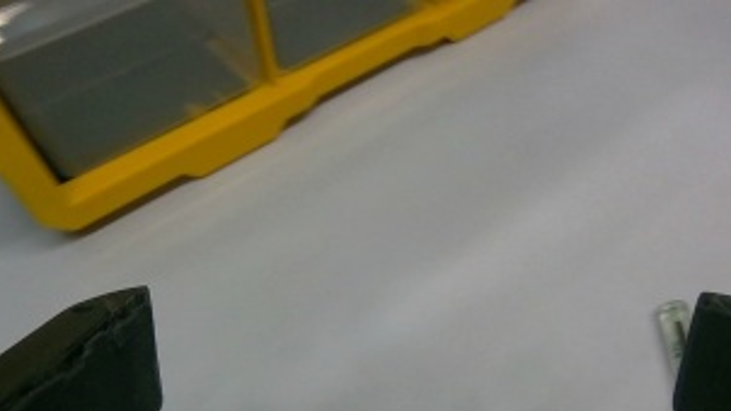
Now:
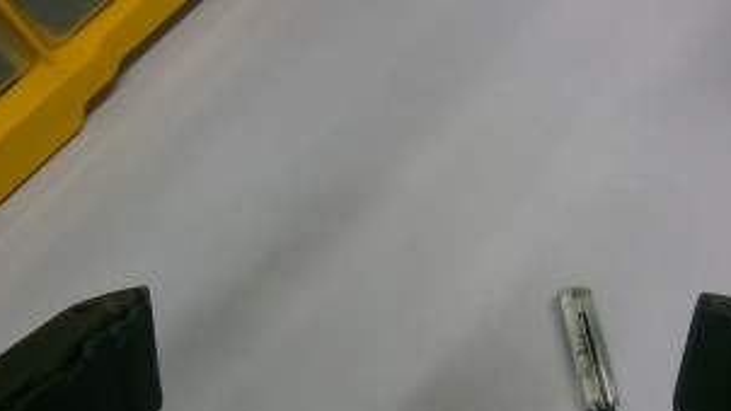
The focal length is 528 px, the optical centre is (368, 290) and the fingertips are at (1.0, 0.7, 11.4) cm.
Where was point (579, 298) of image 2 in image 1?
[676, 310]
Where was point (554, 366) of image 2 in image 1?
[650, 367]
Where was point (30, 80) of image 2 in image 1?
[255, 94]
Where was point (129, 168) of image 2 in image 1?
[308, 169]
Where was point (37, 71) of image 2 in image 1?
[262, 89]
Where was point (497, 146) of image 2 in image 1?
[610, 197]
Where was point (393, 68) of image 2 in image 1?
[529, 135]
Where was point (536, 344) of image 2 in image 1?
[635, 347]
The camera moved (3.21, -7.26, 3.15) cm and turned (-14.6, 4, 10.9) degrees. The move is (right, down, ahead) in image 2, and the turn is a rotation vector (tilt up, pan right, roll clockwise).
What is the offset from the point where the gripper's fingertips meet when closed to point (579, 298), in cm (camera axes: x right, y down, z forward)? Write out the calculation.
In image 1: (676, 310)
Lens distortion: small
With the camera's turn undone = (676, 310) rotated by (14.6, -4, -10.9) degrees = (624, 120)
Shift in y = 120 - 298 = -178 px
Pixels from centre = 120 - 290 = -170 px
Depth = (focal length × move down - pixels from centre × move ahead) / shift = (528 × (-7.26) - (-170) × 3.15) / (-178) = (-3833.28 - (-535.5)) / (-178) = -3297.78 / (-178) = 18.5 cm
Right of the camera = (x - centre x) × depth / focal length = (579 - 368) × 18.5 / 528 = 7.4 cm
Down from the camera = (y - centre y) × depth / focal length = (298 - 290) × 18.5 / 528 = 0.3 cm
Offset = (right, down, depth) - fingertips = (7.4, 0.3, 18.5) - (1.0, 0.7, 11.4) = (6.4, -0.4, 7.1) cm
Is that point where the fingertips would close? no
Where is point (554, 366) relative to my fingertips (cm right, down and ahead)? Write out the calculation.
In image 1: (650, 367)
Lens distortion: small
With the camera's turn undone = (650, 367) rotated by (14.6, -4, -10.9) degrees = (603, 182)
Shift in y = 182 - 366 = -184 px
Pixels from centre = 182 - 290 = -108 px
Depth = (focal length × move down - pixels from centre × move ahead) / shift = (528 × (-7.26) - (-108) × 3.15) / (-184) = (-3833.28 - (-340.2)) / (-184) = -3493.08 / (-184) = 19.0 cm
Right of the camera = (x - centre x) × depth / focal length = (554 - 368) × 19.0 / 528 = 6.7 cm
Down from the camera = (y - centre y) × depth / focal length = (366 - 290) × 19.0 / 528 = 2.7 cm
Offset = (right, down, depth) - fingertips = (6.7, 2.7, 19.0) - (1.0, 0.7, 11.4) = (5.7, 2.0, 7.6) cm
Is that point where the fingertips would close? no
